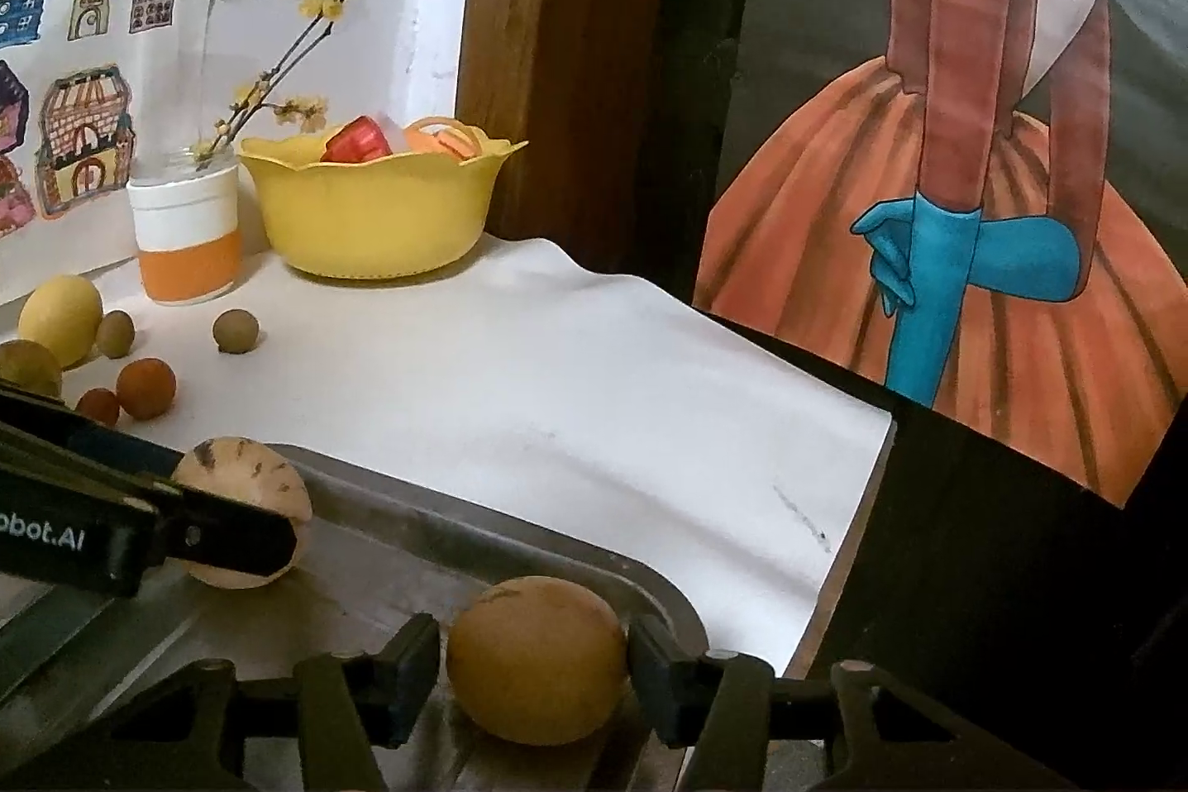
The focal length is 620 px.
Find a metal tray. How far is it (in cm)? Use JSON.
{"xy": [395, 550], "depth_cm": 21.5}
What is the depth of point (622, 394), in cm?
32.8
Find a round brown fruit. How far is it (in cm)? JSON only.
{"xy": [537, 654], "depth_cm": 12.9}
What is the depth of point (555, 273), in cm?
47.2
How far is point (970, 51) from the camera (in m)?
0.37
